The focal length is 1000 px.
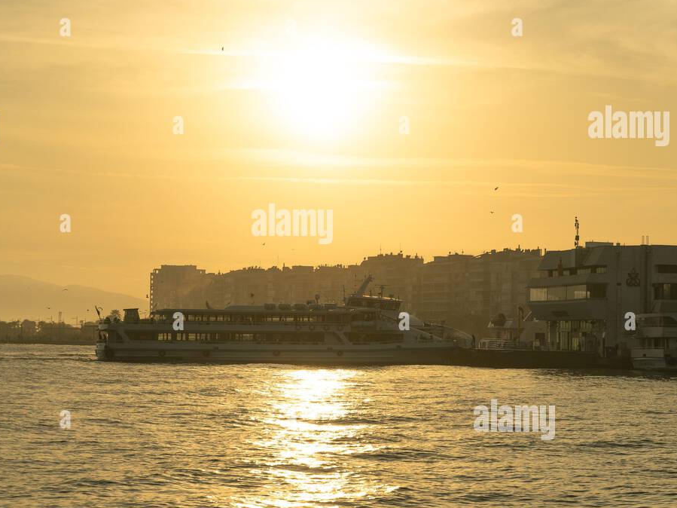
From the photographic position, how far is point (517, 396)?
251ft

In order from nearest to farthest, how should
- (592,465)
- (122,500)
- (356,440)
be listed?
(122,500)
(592,465)
(356,440)

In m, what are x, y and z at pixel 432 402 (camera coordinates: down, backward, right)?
(10.21, -69.44, 6.47)

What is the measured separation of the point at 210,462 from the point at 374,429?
48.3ft

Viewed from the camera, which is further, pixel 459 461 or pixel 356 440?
pixel 356 440

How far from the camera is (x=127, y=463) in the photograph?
1470 inches

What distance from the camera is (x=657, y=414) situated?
62639 millimetres

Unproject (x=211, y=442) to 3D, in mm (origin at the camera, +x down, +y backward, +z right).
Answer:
(8463, -44709, -5672)

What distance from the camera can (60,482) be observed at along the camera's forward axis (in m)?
32.6

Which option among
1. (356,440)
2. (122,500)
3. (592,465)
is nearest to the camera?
(122,500)

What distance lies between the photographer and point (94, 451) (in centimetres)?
4091

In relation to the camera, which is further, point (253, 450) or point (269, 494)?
point (253, 450)

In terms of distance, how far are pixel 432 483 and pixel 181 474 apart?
8743 millimetres

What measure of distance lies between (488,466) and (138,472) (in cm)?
1300

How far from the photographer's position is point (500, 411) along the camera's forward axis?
62.4 metres

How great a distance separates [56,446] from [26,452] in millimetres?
2081

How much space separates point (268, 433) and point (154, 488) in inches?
711

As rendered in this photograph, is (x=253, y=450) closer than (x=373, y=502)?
No

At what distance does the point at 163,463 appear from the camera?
3750 cm

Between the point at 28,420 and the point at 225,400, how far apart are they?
58.2ft

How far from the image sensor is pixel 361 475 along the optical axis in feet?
115

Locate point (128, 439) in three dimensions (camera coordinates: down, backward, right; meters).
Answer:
(8.48, -45.37, -9.59)

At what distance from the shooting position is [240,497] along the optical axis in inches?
1187
